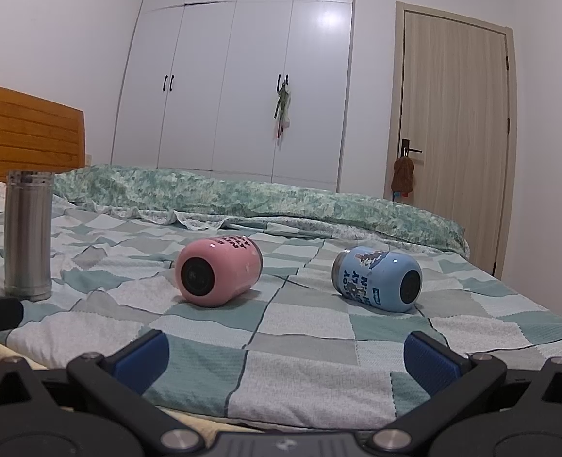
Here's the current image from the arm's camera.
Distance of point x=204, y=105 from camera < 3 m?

yep

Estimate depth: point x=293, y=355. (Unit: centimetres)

29.6 cm

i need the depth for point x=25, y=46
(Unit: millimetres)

1474 mm

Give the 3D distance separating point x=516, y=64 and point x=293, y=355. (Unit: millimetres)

2787 mm

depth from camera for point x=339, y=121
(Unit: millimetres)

2284 mm

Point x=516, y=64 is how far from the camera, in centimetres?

203.9 cm

